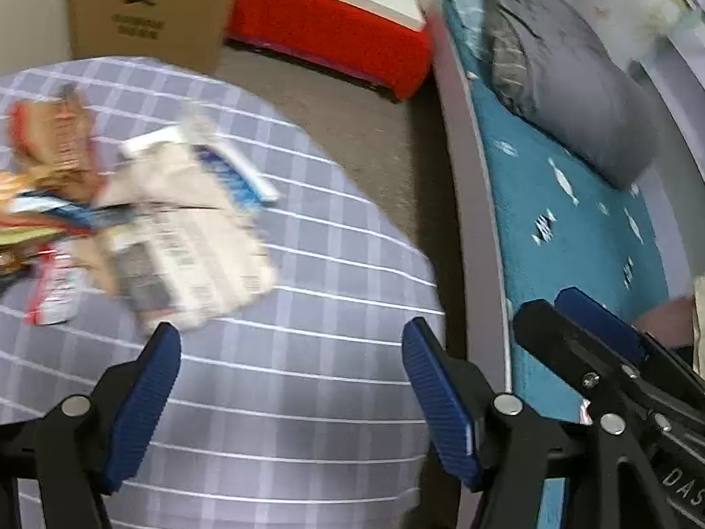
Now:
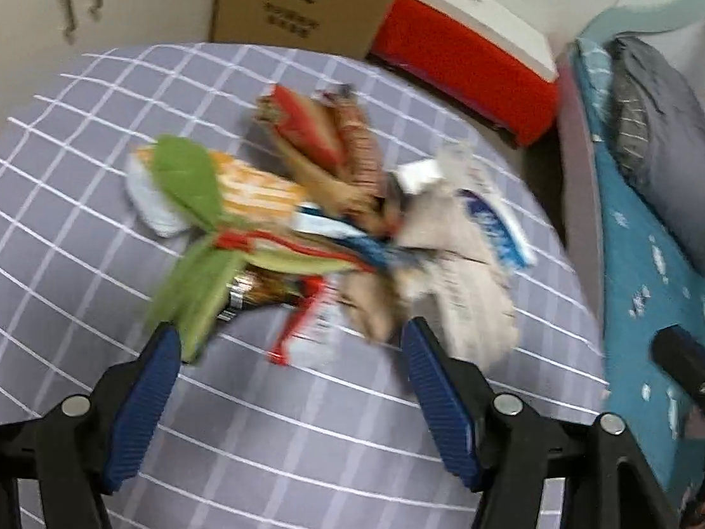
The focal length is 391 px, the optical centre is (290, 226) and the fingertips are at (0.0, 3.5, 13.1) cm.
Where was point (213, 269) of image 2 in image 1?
out of view
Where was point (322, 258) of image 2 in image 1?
[28, 227]
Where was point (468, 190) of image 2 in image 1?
[200, 144]
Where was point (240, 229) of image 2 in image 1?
out of view
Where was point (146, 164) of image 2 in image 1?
out of view
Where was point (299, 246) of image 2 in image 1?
[8, 222]
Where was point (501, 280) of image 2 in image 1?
[242, 221]
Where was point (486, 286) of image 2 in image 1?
[220, 229]
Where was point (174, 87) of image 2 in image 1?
out of view
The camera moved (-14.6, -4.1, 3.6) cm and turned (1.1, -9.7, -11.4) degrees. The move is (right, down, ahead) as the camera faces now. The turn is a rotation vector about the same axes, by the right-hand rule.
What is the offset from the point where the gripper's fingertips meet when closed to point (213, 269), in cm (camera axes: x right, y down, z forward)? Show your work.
In image 1: out of view, so can't triangulate
Estimated depth ≈ 18.6 cm
Right of the camera = (x - centre x) × depth / focal length = (213 - 290) × 18.6 / 391 = -3.7 cm
Down from the camera = (y - centre y) × depth / focal length = (269 - 226) × 18.6 / 391 = 2.0 cm
From the fingertips = (right, down, depth) - fingertips = (-3.7, 2.0, 18.6) - (0.0, 3.5, 13.1) = (-3.7, -1.5, 5.5) cm
Between the fingers? no
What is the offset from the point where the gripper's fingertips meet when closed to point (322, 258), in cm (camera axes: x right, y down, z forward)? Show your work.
In image 1: (28, 227)
Lens distortion: too large to triangulate
Estimated depth ≈ 20.5 cm
Right of the camera = (x - centre x) × depth / focal length = (322 - 290) × 20.5 / 391 = 1.7 cm
Down from the camera = (y - centre y) × depth / focal length = (258 - 226) × 20.5 / 391 = 1.7 cm
From the fingertips = (right, down, depth) - fingertips = (1.7, 1.7, 20.5) - (0.0, 3.5, 13.1) = (1.7, -1.8, 7.4) cm
Between the fingers? no
